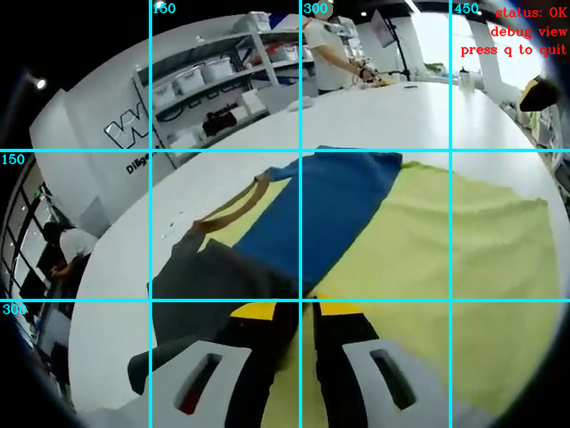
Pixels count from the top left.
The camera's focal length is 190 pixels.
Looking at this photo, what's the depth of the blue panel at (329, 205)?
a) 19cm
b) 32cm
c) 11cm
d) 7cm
a
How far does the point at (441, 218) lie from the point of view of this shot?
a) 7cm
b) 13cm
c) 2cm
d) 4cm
b
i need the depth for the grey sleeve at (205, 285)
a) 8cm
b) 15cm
b
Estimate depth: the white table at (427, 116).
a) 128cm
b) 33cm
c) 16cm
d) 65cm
b
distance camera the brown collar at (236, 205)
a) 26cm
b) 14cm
a
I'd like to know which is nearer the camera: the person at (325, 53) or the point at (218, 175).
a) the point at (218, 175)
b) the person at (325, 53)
a
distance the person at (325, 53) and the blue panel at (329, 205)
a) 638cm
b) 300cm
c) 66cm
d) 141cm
d
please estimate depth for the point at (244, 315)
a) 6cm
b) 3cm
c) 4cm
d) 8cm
d
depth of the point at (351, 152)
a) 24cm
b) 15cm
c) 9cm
a
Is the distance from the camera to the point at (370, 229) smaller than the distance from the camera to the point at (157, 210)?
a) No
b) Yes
b
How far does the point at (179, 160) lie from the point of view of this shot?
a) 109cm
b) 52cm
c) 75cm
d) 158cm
d
